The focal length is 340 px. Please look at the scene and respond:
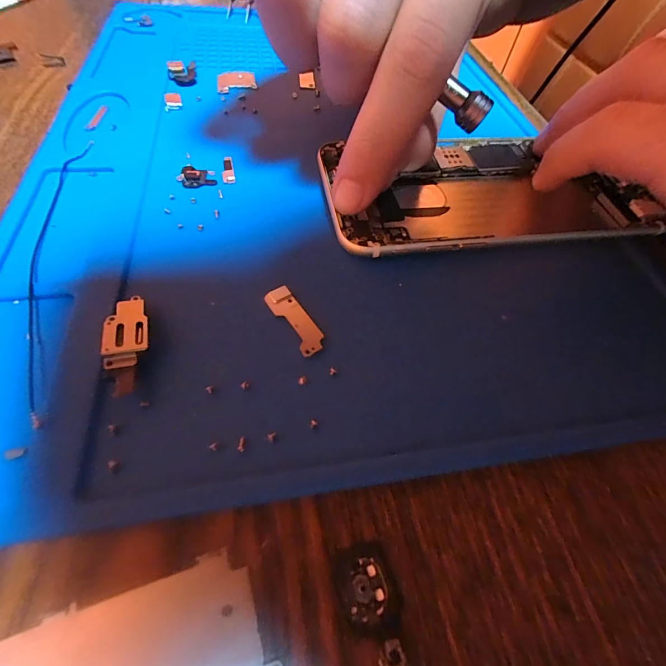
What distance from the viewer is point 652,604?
0.242 ft

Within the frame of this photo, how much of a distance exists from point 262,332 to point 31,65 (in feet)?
0.712

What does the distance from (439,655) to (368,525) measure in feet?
0.083

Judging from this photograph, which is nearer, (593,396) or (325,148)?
(593,396)

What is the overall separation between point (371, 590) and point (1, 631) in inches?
2.71

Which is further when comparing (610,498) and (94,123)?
(94,123)

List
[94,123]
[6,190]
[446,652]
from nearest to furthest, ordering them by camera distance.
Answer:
[446,652]
[6,190]
[94,123]

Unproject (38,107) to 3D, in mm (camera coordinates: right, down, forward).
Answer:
(-138, -106, 162)

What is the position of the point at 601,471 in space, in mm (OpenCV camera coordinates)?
(68, 35, 88)

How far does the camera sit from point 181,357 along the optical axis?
94 millimetres

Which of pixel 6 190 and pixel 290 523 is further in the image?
pixel 6 190

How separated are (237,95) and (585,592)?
0.232 meters

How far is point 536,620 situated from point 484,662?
0.014 metres

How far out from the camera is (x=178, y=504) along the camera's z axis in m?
0.074

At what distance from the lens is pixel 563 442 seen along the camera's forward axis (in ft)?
0.293

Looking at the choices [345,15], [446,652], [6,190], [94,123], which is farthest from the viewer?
[94,123]

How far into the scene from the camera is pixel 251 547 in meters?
0.073

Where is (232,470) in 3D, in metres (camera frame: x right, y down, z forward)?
(-0.023, 0.031, 0.079)

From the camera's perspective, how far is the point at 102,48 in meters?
0.189

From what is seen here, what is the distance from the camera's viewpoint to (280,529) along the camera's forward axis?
0.076 m

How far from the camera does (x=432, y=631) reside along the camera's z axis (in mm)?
68

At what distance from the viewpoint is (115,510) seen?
0.236 ft
